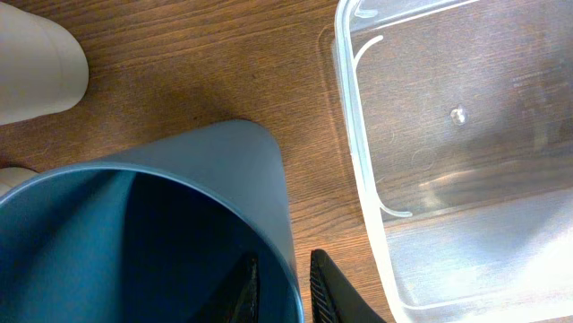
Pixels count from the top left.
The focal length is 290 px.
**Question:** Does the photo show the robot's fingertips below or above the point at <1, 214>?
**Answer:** below

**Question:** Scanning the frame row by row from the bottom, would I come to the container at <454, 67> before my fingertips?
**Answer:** no

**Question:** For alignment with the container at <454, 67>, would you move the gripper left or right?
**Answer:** right

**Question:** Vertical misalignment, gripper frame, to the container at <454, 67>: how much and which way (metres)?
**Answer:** up 0.041

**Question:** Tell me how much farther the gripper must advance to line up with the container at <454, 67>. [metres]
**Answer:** 0.154

